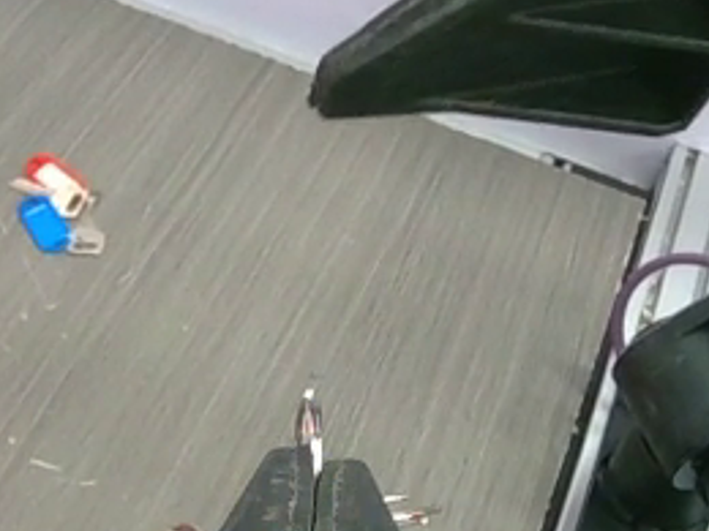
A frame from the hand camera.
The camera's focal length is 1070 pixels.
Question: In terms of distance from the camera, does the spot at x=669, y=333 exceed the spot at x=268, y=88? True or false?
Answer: false

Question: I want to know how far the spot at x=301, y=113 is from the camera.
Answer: about 78.9 cm

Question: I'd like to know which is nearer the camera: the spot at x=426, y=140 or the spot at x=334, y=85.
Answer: the spot at x=334, y=85

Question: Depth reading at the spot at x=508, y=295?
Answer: about 70.6 cm

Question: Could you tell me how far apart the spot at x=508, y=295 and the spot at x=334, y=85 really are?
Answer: about 52.4 cm

